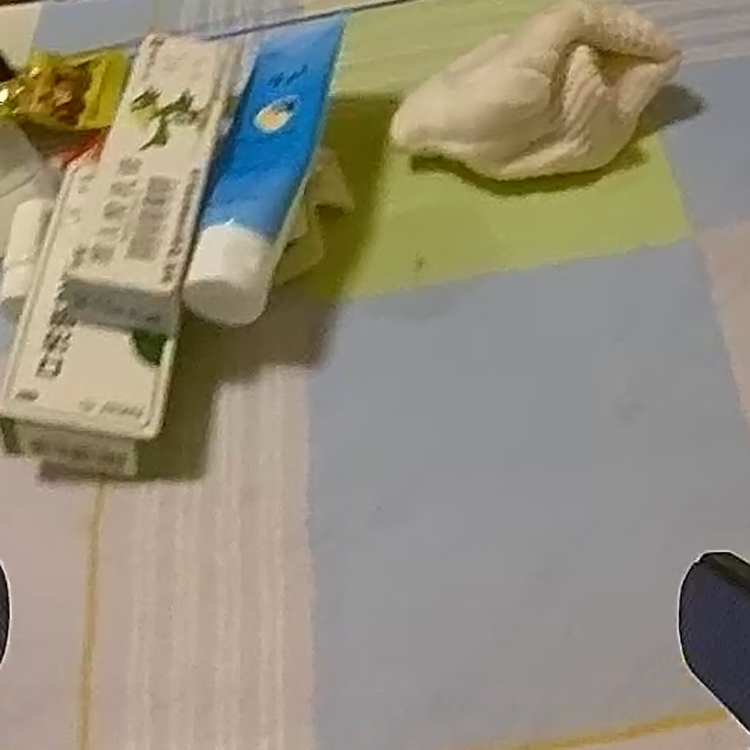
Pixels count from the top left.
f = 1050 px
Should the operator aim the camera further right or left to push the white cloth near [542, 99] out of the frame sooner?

Left.

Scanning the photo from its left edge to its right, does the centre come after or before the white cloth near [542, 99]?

Before.

